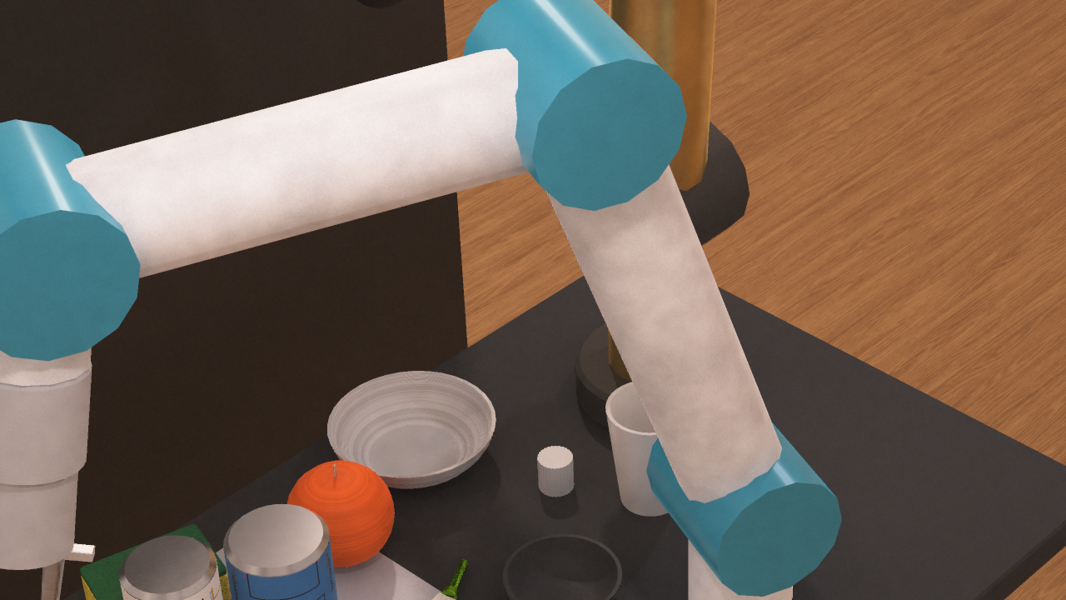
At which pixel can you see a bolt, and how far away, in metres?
[455, 581], 1.642 metres

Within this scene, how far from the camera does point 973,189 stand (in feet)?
10.925

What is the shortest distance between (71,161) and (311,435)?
103.3 centimetres

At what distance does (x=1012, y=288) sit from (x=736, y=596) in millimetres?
1768

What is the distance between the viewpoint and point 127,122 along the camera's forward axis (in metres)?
1.851

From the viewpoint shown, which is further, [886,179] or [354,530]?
[886,179]

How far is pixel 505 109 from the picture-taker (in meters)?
1.176

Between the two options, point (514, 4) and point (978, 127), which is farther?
point (978, 127)

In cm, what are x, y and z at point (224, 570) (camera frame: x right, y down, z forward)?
(-22.7, 19.8, 162.4)

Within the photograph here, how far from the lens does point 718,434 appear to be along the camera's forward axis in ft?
4.453

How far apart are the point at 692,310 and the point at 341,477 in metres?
0.438

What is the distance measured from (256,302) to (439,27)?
31.0 centimetres

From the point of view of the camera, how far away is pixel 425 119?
117.1cm

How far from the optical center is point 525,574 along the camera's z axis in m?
1.644

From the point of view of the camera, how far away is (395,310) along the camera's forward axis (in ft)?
7.223

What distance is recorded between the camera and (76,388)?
1.192 m

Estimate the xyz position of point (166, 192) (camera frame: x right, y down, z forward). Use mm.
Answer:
(-191, -56, 1153)

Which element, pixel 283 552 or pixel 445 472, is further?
pixel 445 472
